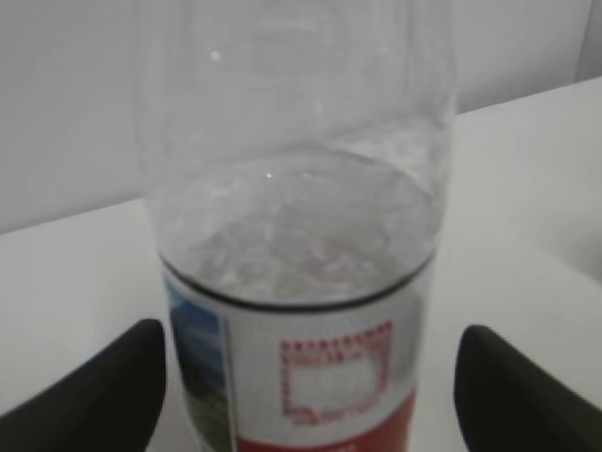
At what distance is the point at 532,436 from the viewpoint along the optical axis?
85 millimetres

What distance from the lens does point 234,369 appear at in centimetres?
9.0

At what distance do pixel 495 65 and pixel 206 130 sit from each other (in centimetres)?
35.9

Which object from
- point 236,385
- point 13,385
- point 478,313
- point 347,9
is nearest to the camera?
point 236,385

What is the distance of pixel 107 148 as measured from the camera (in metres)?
0.361

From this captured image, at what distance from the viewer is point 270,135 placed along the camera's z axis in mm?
434

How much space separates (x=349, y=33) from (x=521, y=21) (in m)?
0.248

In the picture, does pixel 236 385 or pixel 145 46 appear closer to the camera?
pixel 236 385

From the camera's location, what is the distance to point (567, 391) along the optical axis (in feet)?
0.290

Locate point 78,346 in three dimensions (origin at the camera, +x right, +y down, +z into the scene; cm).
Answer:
(-10.5, 5.7, 23.7)

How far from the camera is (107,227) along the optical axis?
13.09 inches

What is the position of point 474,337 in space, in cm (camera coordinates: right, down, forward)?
(3.8, 2.5, 10.8)

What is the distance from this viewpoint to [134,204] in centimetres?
36.2

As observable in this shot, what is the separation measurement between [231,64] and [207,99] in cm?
3.3

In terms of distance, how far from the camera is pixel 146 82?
355 mm

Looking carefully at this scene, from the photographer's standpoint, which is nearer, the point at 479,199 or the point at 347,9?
the point at 479,199

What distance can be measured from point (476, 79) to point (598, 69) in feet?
0.691

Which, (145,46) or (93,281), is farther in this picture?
(145,46)

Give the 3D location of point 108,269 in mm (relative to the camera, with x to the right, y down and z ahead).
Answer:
(-113, 26, 291)

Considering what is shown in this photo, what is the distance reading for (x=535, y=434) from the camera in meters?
0.083

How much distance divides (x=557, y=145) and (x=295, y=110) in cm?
24.2

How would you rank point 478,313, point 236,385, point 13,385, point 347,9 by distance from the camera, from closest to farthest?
point 236,385
point 13,385
point 478,313
point 347,9

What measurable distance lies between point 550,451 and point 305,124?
395 millimetres
